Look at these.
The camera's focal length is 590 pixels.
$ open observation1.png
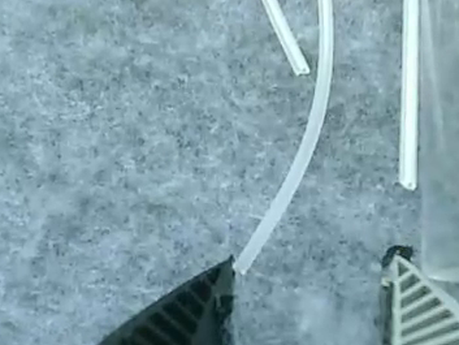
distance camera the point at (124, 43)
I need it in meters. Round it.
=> 0.14 m
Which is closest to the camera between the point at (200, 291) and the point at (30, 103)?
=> the point at (200, 291)
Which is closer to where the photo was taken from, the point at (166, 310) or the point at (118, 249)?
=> the point at (166, 310)
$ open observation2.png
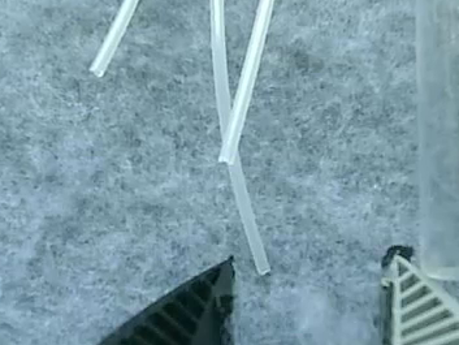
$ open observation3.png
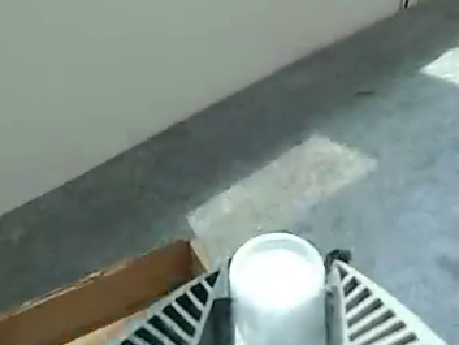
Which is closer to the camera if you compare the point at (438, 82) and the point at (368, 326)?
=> the point at (368, 326)
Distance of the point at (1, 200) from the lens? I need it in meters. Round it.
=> 0.49 m
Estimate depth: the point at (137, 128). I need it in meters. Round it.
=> 0.54 m
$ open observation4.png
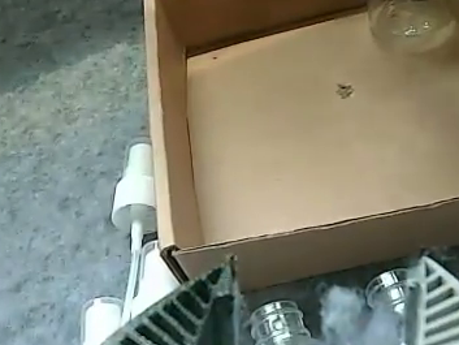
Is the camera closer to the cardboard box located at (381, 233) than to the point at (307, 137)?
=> yes
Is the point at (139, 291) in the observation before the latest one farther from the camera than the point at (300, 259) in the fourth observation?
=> yes
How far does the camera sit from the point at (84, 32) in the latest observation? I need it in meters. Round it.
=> 0.36 m
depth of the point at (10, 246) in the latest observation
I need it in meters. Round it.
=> 0.27 m
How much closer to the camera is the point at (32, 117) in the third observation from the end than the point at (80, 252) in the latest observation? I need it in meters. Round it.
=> 0.12 m
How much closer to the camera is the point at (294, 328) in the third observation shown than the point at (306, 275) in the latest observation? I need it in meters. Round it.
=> 0.10 m
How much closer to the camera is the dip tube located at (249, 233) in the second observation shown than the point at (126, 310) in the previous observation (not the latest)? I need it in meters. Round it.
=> 0.26 m
